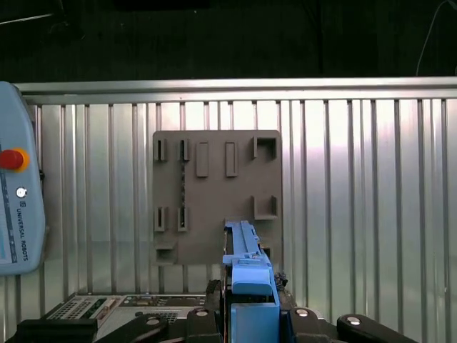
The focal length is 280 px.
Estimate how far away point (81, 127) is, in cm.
46.2
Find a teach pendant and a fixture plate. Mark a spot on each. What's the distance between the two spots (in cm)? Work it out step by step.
Teach pendant: pixel (15, 193), depth ~ 42.3 cm
Fixture plate: pixel (214, 193), depth ~ 45.4 cm
Gap in the image plane ~ 30.1 cm
Depth gap = 45.4 - 42.3 = 3.1 cm
Total distance = sqrt(gap in the image plane**2 + depth gap**2) = sqrt(30.1**2 + 3.1**2) = 30.3 cm
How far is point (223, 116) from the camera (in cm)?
46.4
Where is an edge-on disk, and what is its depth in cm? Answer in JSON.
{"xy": [246, 264], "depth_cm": 14.2}
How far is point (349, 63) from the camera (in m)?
1.29
